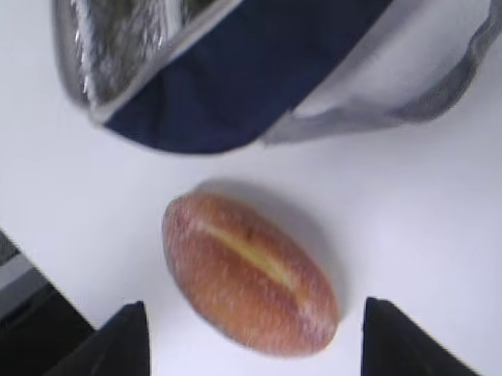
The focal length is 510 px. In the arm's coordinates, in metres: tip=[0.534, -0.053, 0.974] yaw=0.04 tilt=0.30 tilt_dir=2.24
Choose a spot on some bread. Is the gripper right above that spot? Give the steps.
Bread: pixel (241, 272)
Where the gripper would land: (305, 215)
Offset right in the picture: about -0.029 m
Offset up in the picture: about -0.021 m
Picture right, in the arm's axes = (cos(yaw), sin(yaw)) = (cos(0.04), sin(0.04)) = (0.999, 0.040)
Picture up, in the arm's axes = (-sin(yaw), cos(yaw)) = (-0.040, 0.999)
Move = offset right * picture right + offset up * picture up = -0.029 * (0.999, 0.040) + (-0.021) * (-0.040, 0.999) = (-0.028, -0.022) m
Goal = tip + move = (0.534, -0.053) + (-0.028, -0.022) = (0.506, -0.075) m
Distance to move = sqrt((-0.028)^2 + (-0.022)^2) = 0.036 m
Lined up (within 0.02 m)? 0.036 >= 0.02, so no
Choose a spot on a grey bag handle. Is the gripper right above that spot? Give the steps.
Grey bag handle: pixel (359, 114)
Where the gripper would land: (305, 215)
Offset right in the picture: about 0.029 m
Offset up in the picture: about 0.059 m
Picture right, in the arm's axes = (cos(yaw), sin(yaw)) = (cos(0.04), sin(0.04)) = (0.999, 0.040)
Picture up, in the arm's axes = (-sin(yaw), cos(yaw)) = (-0.040, 0.999)
Move = offset right * picture right + offset up * picture up = 0.029 * (0.999, 0.040) + 0.059 * (-0.040, 0.999) = (0.027, 0.060) m
Goal = tip + move = (0.534, -0.053) + (0.027, 0.060) = (0.561, 0.007) m
Distance to move = sqrt(0.027^2 + 0.060^2) = 0.066 m
Lined up (within 0.02 m)? 0.066 >= 0.02, so no
